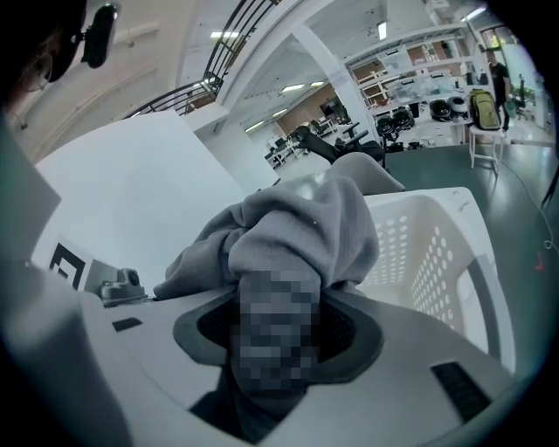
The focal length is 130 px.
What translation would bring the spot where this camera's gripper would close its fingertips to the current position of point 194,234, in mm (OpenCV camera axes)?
(-733, 49, 929)

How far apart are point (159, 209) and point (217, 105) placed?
331.4 cm

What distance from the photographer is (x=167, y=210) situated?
2.938ft

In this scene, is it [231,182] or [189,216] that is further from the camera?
[231,182]

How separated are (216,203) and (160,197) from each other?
1.637 ft

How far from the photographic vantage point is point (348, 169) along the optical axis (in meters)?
0.715

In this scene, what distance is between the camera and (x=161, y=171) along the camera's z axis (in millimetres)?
861

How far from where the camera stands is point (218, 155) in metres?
3.832

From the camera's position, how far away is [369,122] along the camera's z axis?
1.488 m

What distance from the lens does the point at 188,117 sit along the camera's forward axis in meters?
2.185

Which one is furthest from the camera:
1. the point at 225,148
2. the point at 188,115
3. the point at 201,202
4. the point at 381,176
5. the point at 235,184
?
the point at 225,148

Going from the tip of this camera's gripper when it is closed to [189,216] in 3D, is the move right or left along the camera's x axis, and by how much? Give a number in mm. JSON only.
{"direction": "left", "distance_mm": 769}

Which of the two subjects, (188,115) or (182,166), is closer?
(182,166)

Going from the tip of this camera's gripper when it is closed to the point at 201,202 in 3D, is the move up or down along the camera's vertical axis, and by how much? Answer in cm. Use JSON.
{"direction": "up", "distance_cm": 23.4}

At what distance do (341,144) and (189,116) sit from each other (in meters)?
3.300

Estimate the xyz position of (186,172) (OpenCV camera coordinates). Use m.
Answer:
(-0.844, -0.459, 1.017)

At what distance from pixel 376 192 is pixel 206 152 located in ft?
4.946

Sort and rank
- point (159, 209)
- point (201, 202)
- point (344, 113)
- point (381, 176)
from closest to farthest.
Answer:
point (381, 176)
point (159, 209)
point (201, 202)
point (344, 113)

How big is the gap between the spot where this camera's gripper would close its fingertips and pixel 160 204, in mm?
1235

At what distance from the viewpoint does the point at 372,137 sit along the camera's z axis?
1623 mm

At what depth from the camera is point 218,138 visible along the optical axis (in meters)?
3.777

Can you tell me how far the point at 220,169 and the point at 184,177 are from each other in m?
0.378

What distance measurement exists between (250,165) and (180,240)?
164.29 inches

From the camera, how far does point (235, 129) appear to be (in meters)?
4.078

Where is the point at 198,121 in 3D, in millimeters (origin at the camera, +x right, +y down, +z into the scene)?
(-1856, -2331, 2325)

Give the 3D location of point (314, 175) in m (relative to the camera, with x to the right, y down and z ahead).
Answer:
(0.892, -1.206, 3.231)
